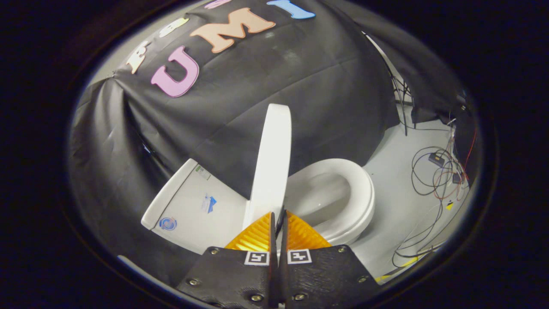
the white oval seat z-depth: 13 in
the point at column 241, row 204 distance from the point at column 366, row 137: 33 in
